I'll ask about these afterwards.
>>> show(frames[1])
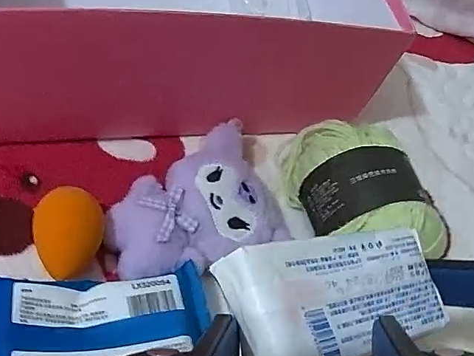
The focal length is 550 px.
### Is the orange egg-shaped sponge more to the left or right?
left

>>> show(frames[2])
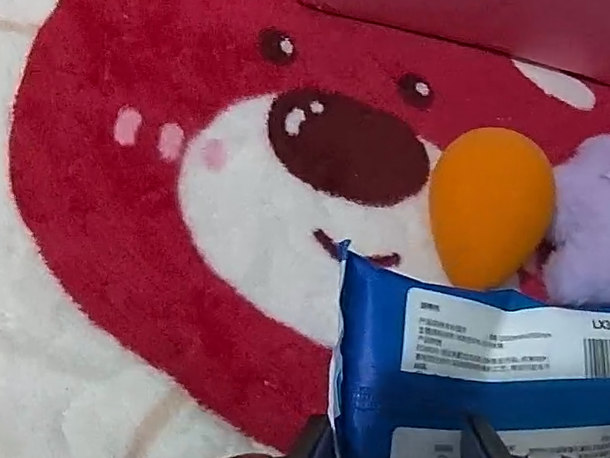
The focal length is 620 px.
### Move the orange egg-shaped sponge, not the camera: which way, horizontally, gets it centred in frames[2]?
left

